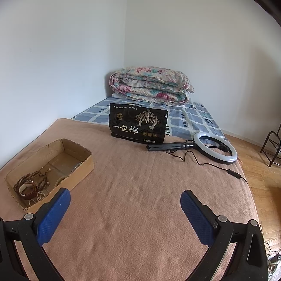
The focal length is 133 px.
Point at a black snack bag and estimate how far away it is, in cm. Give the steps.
Position in the image: (138, 123)
Edges: (108, 120), (166, 128)
Apparent size = sqrt((166 - 108)^2 + (128 - 120)^2) = 59 px
True size: about 23.9 cm
Depth = focal length * true size / apparent size = 133 * 23.9 / 59 = 53.9 cm
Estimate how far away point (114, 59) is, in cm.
114.5
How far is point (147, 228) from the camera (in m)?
0.267
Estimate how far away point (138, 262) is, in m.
0.199
